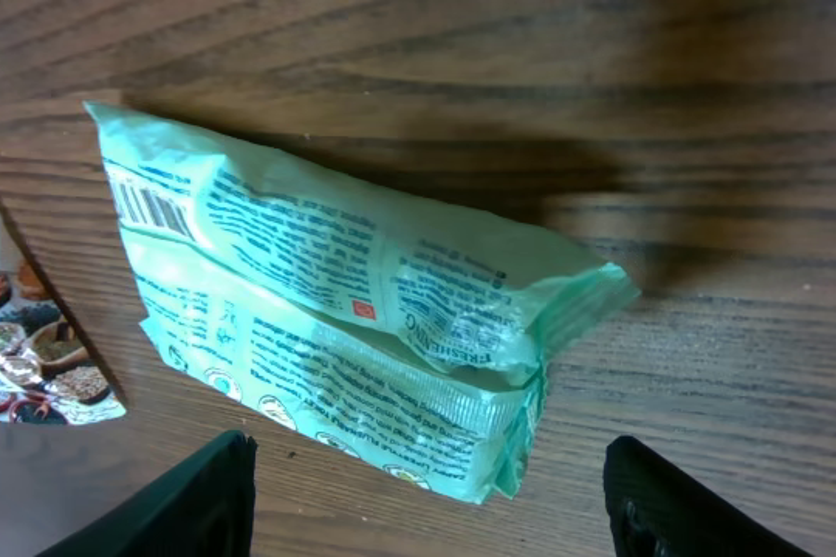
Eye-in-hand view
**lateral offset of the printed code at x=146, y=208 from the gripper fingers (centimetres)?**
6.8 left

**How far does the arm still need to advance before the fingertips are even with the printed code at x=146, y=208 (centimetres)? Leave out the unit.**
3.9

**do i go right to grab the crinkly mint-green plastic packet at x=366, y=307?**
no

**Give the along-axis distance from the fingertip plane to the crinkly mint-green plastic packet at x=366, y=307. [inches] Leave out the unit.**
0.7

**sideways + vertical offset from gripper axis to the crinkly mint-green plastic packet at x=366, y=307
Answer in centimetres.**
1.5 left / 2.4 up

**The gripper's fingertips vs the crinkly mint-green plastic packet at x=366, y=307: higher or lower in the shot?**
lower

